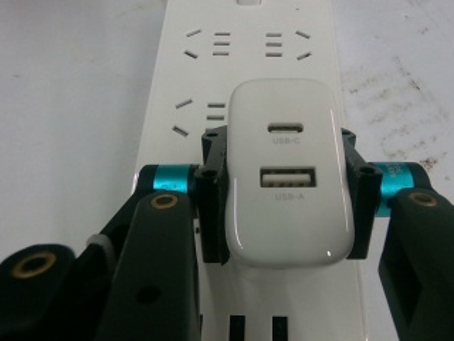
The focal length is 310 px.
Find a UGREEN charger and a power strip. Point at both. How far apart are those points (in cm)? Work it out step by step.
UGREEN charger: pixel (290, 215), depth: about 8.4 cm
Power strip: pixel (231, 44), depth: about 14.9 cm
Offset across the image: about 7.6 cm
Depth offset = 14.9 - 8.4 = 6.5 cm
Total distance = sqrt(offset across the image^2 + depth offset^2) = sqrt(7.6^2 + 6.5^2) = 10.0 cm
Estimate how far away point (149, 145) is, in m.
0.127
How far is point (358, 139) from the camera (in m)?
0.162
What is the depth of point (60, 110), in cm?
17.0
